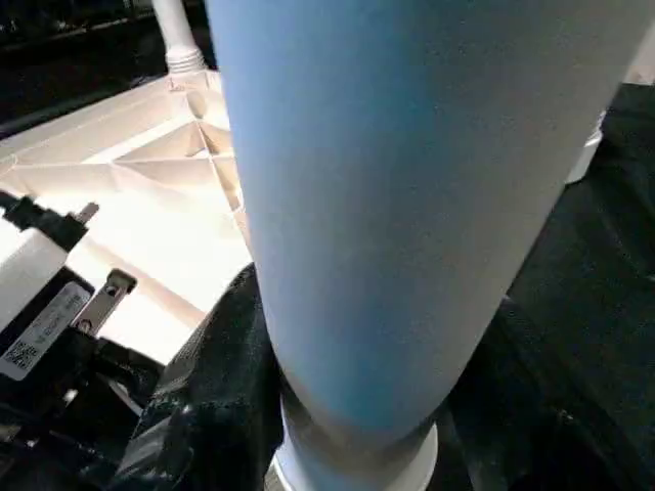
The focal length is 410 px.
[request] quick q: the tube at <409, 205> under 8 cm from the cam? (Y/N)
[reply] Y
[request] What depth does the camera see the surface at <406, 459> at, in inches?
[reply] It's 3.9 in away.
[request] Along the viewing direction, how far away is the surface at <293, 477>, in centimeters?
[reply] Close to 11.3 cm.
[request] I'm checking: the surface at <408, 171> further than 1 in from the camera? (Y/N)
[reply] Y
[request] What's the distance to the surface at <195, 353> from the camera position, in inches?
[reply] About 2.8 in.
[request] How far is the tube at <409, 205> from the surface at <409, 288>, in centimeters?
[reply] 1.4 cm
